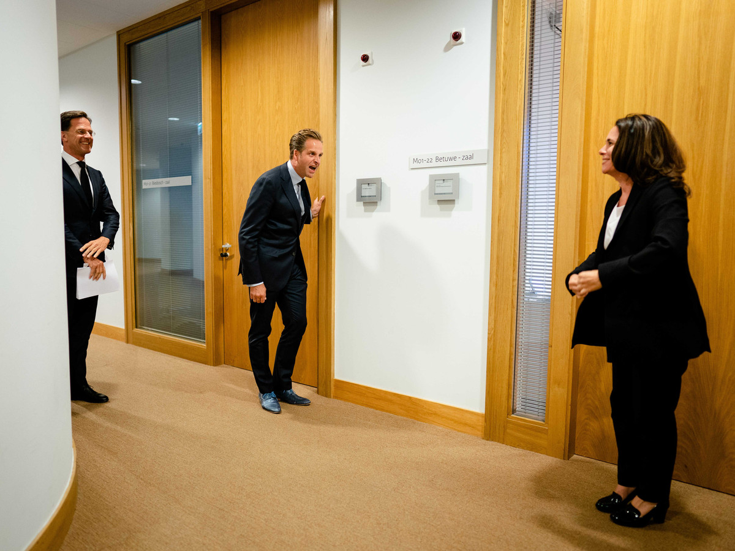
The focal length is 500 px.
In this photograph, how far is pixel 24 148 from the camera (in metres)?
1.52

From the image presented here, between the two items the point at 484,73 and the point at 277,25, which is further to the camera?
the point at 277,25

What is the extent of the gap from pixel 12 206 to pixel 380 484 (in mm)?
1710

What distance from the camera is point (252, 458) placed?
239 centimetres

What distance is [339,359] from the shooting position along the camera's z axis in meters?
3.28

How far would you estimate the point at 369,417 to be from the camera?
2946 millimetres

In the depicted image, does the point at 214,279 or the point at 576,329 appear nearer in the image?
the point at 576,329

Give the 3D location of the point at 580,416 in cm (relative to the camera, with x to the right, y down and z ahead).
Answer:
(104, 69, 245)

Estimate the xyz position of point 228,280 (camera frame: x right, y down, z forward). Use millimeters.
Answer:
(-1119, 37, 4015)

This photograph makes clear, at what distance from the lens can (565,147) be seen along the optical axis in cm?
232

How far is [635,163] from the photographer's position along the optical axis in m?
1.72

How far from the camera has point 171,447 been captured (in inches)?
99.0

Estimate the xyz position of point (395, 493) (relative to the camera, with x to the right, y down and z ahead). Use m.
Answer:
(0.12, 0.91, 2.09)

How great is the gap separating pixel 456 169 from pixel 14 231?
2.00 m

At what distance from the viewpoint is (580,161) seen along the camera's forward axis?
7.46ft

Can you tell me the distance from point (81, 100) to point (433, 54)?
4.03 meters

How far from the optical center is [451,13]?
2.64m

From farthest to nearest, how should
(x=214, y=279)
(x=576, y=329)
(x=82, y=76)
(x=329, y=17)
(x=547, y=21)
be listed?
(x=82, y=76) > (x=214, y=279) > (x=329, y=17) > (x=547, y=21) > (x=576, y=329)

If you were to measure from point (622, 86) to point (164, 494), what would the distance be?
2.64 metres

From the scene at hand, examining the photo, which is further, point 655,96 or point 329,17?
point 329,17

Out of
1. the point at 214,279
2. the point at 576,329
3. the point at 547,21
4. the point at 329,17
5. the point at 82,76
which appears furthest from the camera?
the point at 82,76

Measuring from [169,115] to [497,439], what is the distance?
3.62 metres

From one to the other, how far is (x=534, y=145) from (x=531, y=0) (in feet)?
2.23
